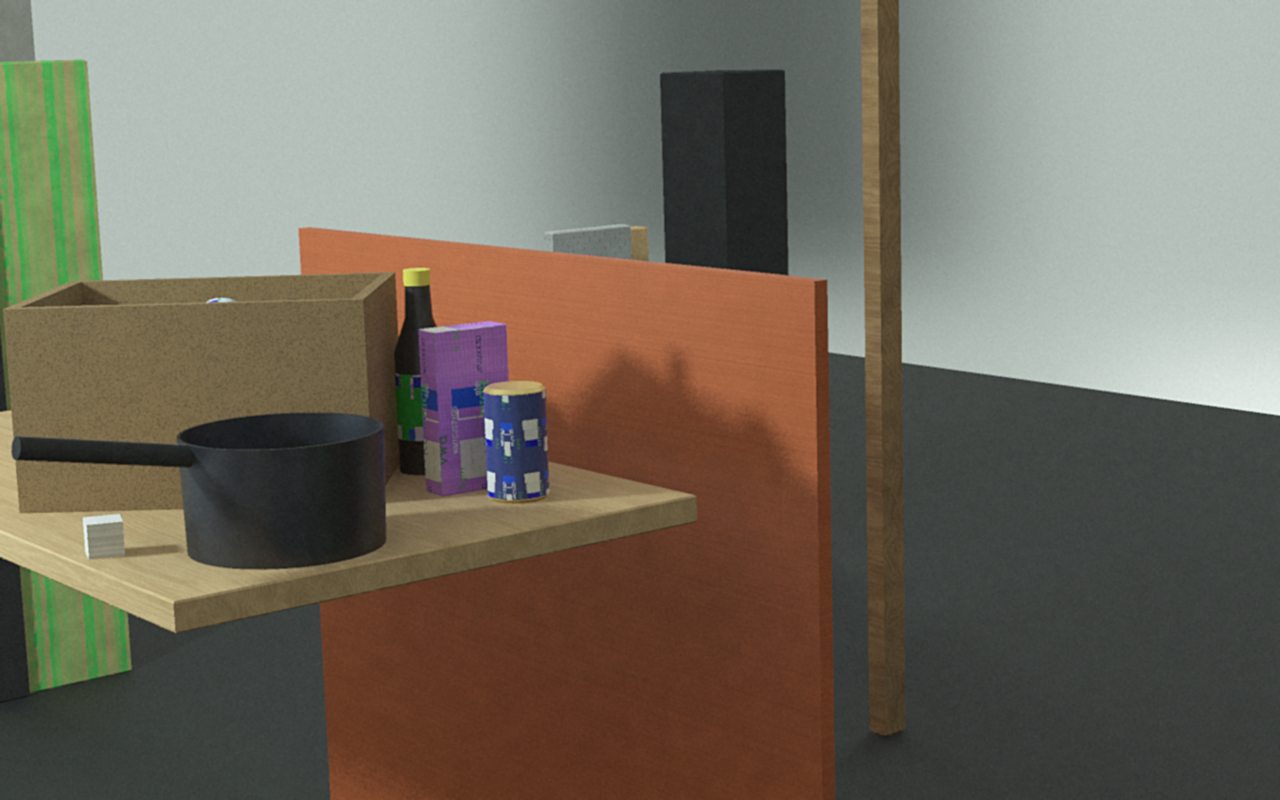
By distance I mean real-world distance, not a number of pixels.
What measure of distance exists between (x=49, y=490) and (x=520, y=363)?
2.340ft

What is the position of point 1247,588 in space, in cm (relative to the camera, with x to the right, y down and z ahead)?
(131.5, 40.8, 461.5)

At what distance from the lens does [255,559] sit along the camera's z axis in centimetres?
200.2

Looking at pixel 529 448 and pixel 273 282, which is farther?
pixel 273 282

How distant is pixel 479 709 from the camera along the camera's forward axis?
9.759 feet

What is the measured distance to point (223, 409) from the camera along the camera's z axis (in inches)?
88.82

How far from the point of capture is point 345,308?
2.235 meters

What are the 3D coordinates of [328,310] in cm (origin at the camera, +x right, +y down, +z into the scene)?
(-32.7, -9.4, 223.6)

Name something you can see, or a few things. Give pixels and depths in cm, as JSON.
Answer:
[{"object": "box", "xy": [458, 401], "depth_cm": 229.6}, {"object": "block", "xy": [104, 536], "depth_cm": 206.5}]

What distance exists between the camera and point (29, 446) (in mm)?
1915

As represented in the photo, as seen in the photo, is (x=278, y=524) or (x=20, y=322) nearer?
(x=278, y=524)

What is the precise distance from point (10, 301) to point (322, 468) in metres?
2.206

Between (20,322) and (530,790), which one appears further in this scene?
(530,790)

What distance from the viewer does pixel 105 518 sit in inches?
81.99

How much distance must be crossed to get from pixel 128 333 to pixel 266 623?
2406 millimetres

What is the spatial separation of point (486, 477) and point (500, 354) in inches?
5.33

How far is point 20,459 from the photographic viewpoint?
1.917 meters

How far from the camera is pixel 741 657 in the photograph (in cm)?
251.0
